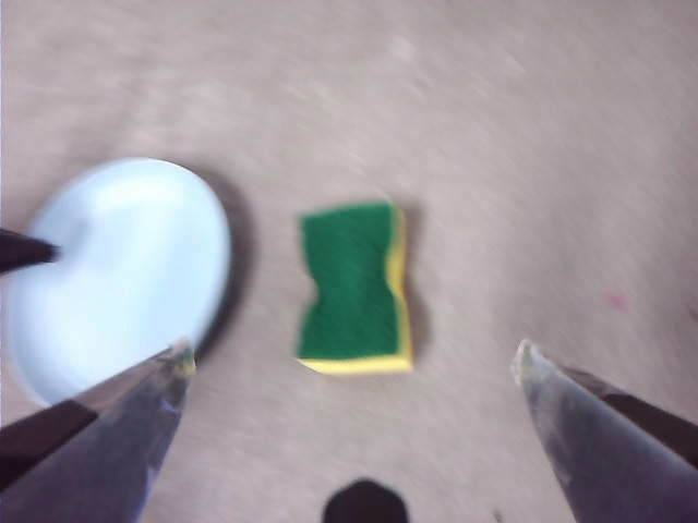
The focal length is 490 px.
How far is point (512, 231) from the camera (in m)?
0.311
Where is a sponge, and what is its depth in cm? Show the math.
Location: (354, 332)
Opposite edges: (348, 206), (355, 373)
Span in the image = sqrt((355 - 348)^2 + (373 - 206)^2) = 167 px
True span: about 10.4 cm
Distance from the camera = focal length * true span / span in the image = 490 * 10.4 / 167 = 30.5 cm
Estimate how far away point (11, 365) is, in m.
0.411
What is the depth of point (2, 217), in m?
0.488
